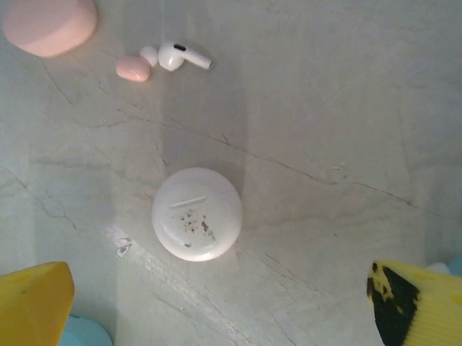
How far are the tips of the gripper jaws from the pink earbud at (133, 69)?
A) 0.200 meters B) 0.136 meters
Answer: B)
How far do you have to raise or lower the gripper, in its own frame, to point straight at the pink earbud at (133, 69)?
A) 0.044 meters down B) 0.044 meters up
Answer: B)
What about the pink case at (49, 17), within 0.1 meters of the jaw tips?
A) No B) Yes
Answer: A)
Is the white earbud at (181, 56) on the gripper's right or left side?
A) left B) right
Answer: A)
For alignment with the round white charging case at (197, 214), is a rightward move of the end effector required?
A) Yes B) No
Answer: B)
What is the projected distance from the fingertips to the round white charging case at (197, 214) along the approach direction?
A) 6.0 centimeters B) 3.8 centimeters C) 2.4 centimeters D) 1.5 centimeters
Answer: A)
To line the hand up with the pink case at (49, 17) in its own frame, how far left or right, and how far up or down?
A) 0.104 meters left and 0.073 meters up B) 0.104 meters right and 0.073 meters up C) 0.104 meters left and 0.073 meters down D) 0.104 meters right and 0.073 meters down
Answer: A)
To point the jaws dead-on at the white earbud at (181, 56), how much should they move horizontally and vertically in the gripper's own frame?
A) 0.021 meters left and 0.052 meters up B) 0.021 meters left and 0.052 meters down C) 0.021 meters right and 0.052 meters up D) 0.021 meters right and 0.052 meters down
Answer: A)
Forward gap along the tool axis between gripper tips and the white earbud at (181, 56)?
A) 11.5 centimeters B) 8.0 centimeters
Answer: A)
